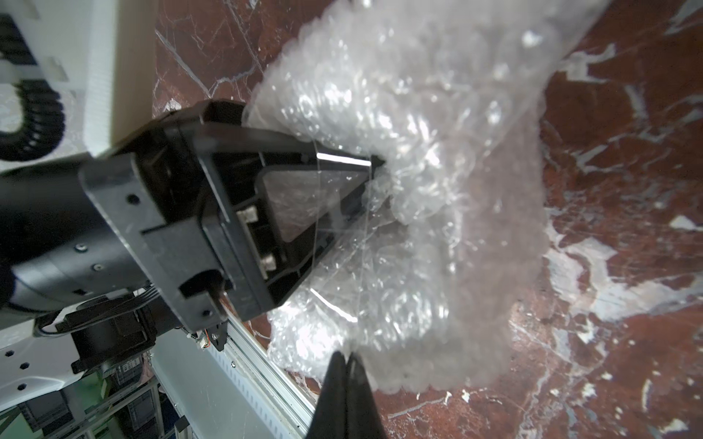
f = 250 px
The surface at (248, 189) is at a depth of 7.8 centimetres.
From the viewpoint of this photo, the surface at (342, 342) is 9.3 centimetres away.
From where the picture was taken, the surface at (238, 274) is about 8.4 centimetres away.
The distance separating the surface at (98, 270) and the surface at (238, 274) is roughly 5.8 centimetres.
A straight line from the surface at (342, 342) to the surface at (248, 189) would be 6.2 centimetres long.
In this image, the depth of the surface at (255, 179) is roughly 7.7 centimetres.
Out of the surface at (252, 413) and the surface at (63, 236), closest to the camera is the surface at (63, 236).
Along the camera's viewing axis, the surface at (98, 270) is 9.3 centimetres out.
